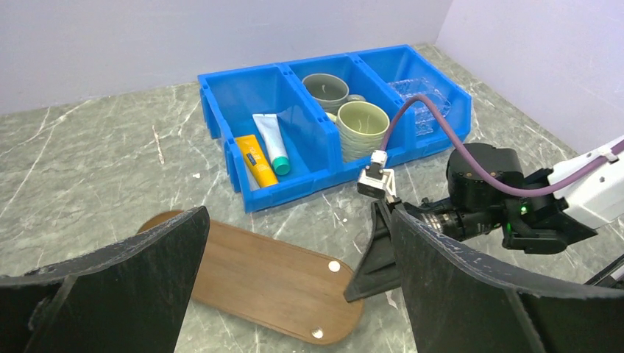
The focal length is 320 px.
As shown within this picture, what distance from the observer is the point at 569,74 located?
695 millimetres

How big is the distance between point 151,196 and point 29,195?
17.7cm

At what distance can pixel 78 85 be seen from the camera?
60.4 centimetres

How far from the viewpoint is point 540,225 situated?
12.95 inches

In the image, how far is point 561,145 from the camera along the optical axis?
28.38 inches

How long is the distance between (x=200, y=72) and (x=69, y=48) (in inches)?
9.17

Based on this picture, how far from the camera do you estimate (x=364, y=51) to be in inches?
25.88

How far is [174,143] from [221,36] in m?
0.26

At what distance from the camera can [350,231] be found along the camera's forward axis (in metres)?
0.51

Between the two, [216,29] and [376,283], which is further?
[216,29]

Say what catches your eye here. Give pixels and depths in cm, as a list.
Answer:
- tray (250, 275): 39.6 cm

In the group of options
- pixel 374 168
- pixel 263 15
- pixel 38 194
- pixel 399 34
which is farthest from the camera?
pixel 399 34

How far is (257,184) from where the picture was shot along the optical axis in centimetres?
52.4

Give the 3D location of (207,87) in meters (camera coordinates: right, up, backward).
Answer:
(-0.169, 0.148, -0.518)

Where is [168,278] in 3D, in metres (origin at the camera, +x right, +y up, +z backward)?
(-0.050, -0.035, -0.110)

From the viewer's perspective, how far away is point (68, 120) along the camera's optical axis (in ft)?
1.91

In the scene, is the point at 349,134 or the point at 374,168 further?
the point at 349,134

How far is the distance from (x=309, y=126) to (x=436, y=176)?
0.27 metres
